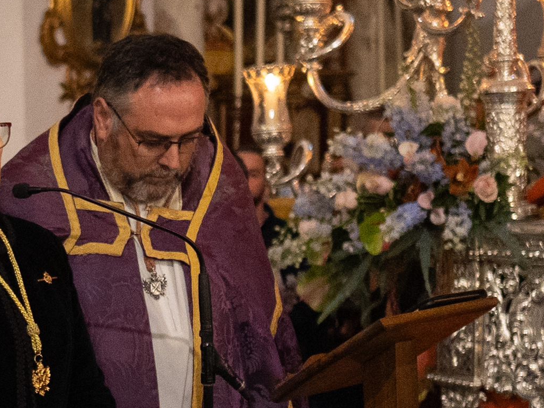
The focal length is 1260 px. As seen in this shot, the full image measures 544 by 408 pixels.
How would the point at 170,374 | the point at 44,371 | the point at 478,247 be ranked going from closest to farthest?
the point at 44,371, the point at 170,374, the point at 478,247

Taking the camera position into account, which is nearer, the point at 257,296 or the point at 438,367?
the point at 257,296

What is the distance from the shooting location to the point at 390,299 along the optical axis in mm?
4316

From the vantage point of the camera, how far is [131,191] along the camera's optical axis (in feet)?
10.9

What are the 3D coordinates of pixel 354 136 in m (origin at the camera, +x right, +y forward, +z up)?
(0.28, 4.28, 0.22)

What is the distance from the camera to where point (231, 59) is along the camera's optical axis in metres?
10.4

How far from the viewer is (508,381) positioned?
416 centimetres

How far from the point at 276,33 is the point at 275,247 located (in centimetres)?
578

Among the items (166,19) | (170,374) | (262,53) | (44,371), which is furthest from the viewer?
(262,53)

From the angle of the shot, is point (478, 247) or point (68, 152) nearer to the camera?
point (68, 152)

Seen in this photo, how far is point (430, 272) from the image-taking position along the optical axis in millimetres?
4324

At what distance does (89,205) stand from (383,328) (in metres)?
0.93

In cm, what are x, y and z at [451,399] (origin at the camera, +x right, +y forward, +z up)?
(61, 431, -67)

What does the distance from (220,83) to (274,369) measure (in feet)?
22.9

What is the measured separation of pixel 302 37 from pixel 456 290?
4.31 ft

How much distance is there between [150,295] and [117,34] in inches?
170

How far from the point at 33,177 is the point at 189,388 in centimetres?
69

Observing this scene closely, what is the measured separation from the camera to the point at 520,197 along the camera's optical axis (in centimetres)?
423

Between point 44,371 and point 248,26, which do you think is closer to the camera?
point 44,371

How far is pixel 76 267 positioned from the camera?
325 centimetres

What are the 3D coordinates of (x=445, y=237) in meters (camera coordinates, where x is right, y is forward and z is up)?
(0.56, 4.10, -0.11)

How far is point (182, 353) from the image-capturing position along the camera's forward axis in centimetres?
329

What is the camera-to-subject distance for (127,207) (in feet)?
11.0
